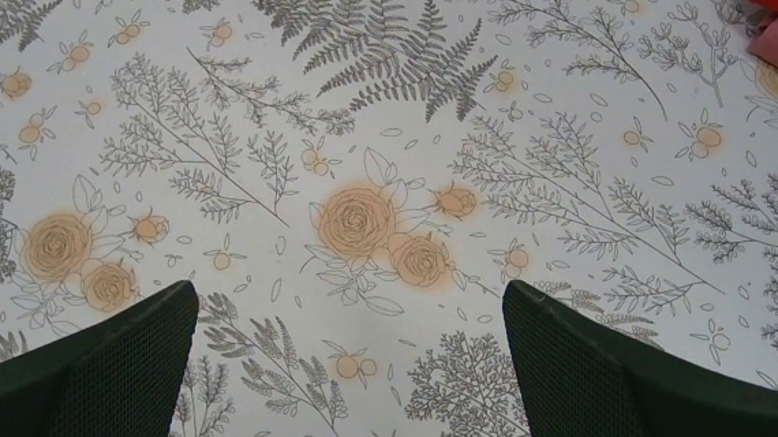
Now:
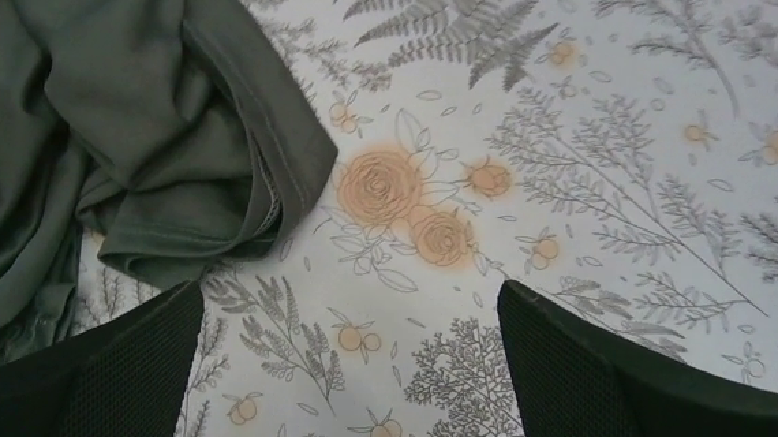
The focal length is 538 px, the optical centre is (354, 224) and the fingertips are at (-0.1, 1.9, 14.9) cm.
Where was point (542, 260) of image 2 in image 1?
[515, 269]
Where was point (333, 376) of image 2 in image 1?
[336, 404]
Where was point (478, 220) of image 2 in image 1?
[451, 240]
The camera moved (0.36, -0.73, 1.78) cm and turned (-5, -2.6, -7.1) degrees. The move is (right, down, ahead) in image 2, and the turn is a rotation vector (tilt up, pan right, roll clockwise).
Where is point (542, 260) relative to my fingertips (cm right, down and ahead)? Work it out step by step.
Match in image 1: (515, 269)
Lens distortion: small
With the camera's turn undone = (515, 269) rotated by (5, 2.6, 7.1) degrees = (537, 244)
Shift in y = 244 - 260 = -16 px
Pixels from centre = 244 - 224 = 20 px
Depth = (focal length · move down - pixels from centre · move ahead) / shift = (538 · (-0.73) - 20 · 1.78) / (-16) = (-392.74 - 35.6) / (-16) = -428.34 / (-16) = 26.8 cm
Right of the camera = (x - centre x) · depth / focal length = (542 - 354) · 26.8 / 538 = 9.4 cm
Down from the camera = (y - centre y) · depth / focal length = (260 - 224) · 26.8 / 538 = 1.8 cm
Offset = (right, down, depth) - fingertips = (9.4, 1.8, 26.8) - (-0.1, 1.9, 14.9) = (9.5, -0.1, 11.9) cm
Would the fingertips close on that exact spot? no
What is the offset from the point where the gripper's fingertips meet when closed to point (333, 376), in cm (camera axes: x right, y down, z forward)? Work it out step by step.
Match in image 1: (336, 404)
Lens distortion: small
With the camera's turn undone = (336, 404) rotated by (5, 2.6, 7.1) degrees = (342, 351)
Shift in y = 351 - 376 = -25 px
Pixels from centre = 351 - 224 = 127 px
Depth = (focal length · move down - pixels from centre · move ahead) / shift = (538 · (-0.73) - 127 · 1.78) / (-25) = (-392.74 - 226.06) / (-25) = -618.8 / (-25) = 24.8 cm
Right of the camera = (x - centre x) · depth / focal length = (333 - 354) · 24.8 / 538 = -1.0 cm
Down from the camera = (y - centre y) · depth / focal length = (376 - 224) · 24.8 / 538 = 7.0 cm
Offset = (right, down, depth) - fingertips = (-1.0, 7.0, 24.8) - (-0.1, 1.9, 14.9) = (-0.9, 5.1, 9.9) cm
Would the fingertips close on that exact spot? no
